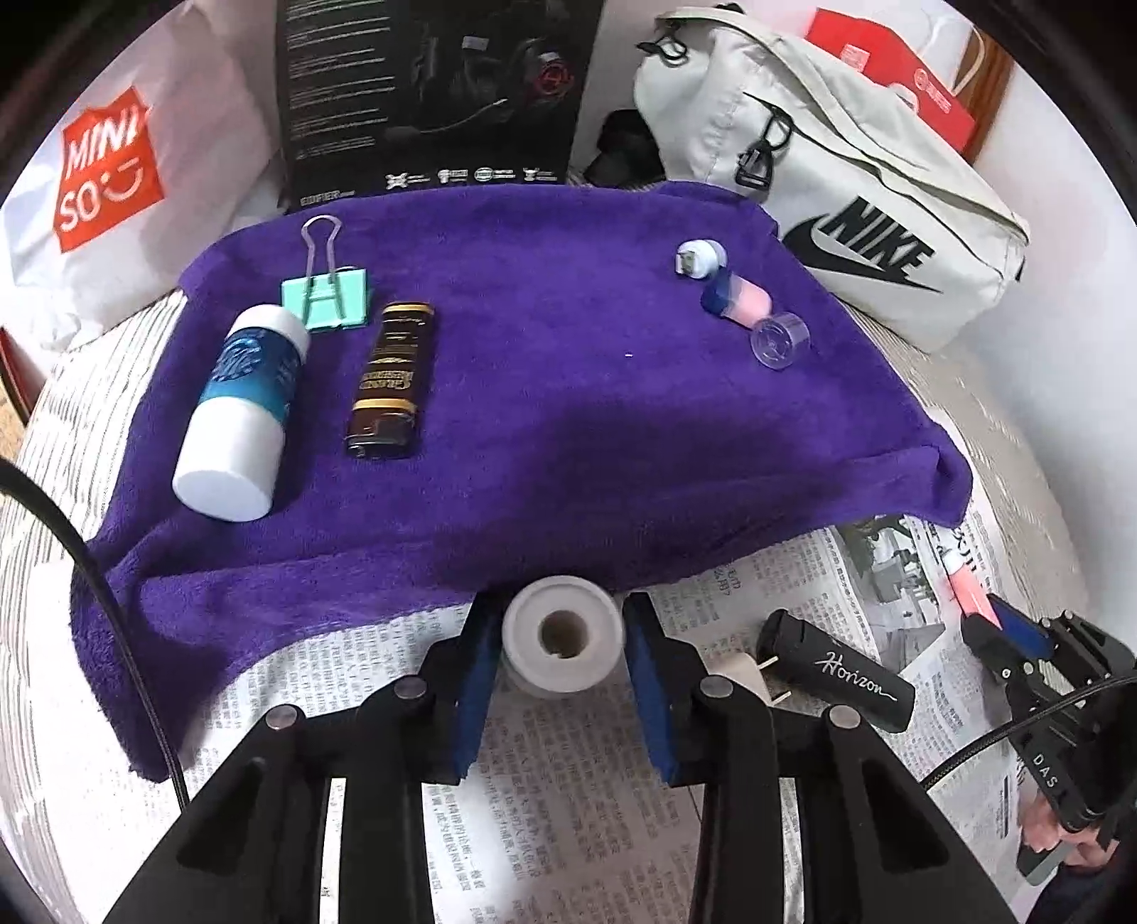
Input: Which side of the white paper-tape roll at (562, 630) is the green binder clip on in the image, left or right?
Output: Left.
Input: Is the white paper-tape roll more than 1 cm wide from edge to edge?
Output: Yes.
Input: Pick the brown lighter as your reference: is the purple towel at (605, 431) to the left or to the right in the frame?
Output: Right.
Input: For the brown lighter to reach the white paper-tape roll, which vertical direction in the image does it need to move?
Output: Down.
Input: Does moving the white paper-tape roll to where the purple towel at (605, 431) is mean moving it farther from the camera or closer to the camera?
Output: Farther.
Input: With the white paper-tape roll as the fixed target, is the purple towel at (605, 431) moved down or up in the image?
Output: Down.
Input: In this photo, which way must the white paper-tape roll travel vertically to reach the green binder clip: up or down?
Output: Up.
